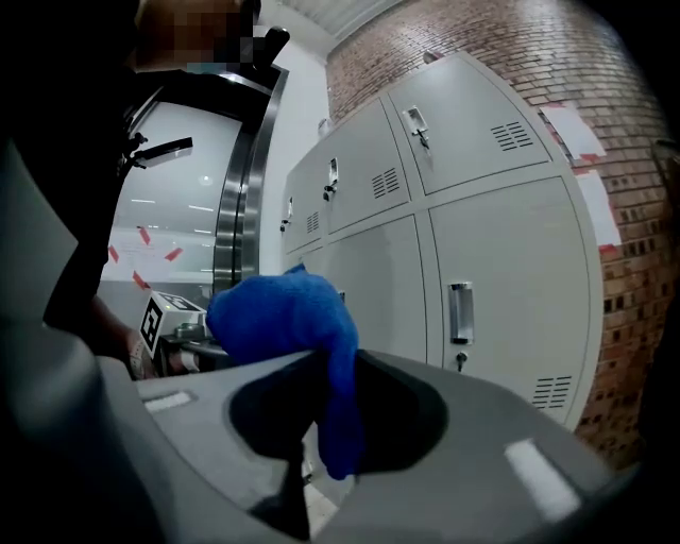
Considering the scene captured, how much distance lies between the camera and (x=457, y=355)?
0.229 meters

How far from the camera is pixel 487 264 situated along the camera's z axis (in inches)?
8.29

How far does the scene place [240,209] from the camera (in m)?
0.744

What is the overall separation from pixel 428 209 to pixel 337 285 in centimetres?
29.5

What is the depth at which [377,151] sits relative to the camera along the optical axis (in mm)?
371

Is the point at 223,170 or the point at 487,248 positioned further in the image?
the point at 223,170

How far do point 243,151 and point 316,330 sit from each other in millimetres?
1234

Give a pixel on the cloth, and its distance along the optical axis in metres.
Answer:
(282, 313), 0.097 metres

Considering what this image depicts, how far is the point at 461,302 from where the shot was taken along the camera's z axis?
0.237m

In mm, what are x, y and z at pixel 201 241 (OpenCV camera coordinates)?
(-703, -150, 651)

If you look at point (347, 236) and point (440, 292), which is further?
point (347, 236)

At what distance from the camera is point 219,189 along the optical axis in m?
0.719

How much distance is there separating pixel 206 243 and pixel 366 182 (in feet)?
2.616

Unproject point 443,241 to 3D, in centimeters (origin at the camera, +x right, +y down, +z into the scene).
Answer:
(18.8, -5.5, 26.4)

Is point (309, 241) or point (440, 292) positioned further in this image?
point (309, 241)

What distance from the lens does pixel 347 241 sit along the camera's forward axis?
43.0 centimetres

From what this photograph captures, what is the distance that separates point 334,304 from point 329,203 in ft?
1.516

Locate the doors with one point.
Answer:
(500, 287)

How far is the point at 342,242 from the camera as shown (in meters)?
0.444
